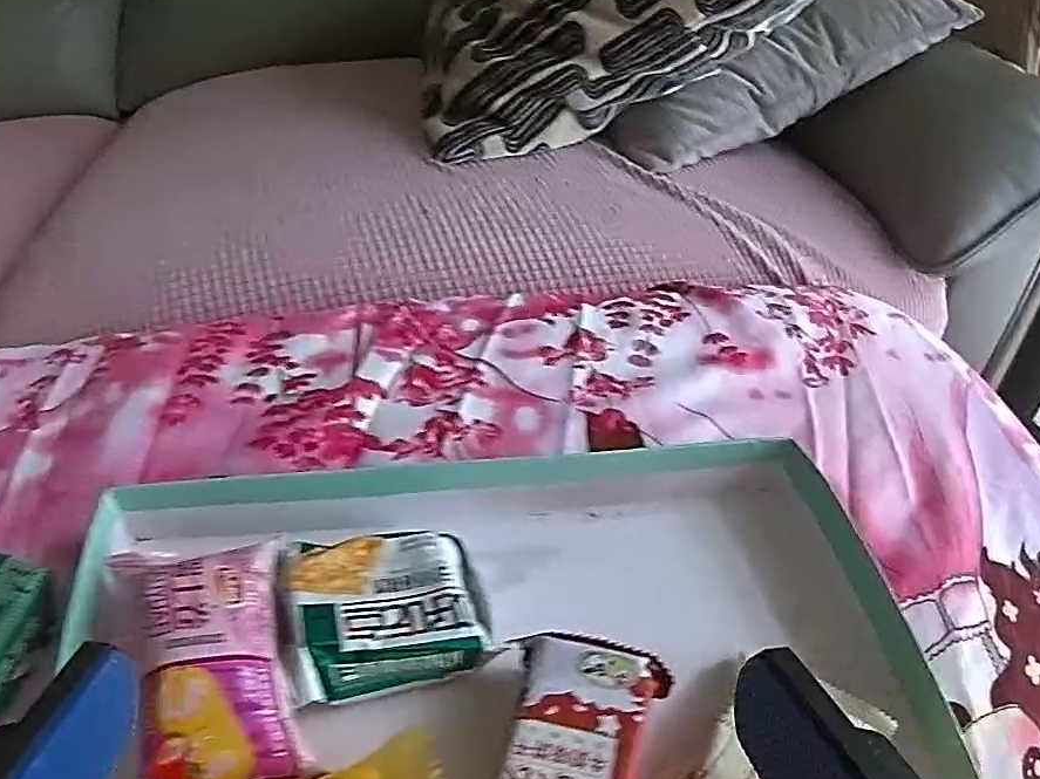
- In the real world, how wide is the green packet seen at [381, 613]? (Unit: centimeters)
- about 6.5 centimeters
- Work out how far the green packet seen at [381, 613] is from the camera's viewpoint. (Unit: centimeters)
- about 22.8 centimeters
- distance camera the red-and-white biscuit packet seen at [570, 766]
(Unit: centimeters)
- about 19.0 centimeters
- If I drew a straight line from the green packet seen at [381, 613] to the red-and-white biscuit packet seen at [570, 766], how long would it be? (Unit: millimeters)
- about 78 millimeters
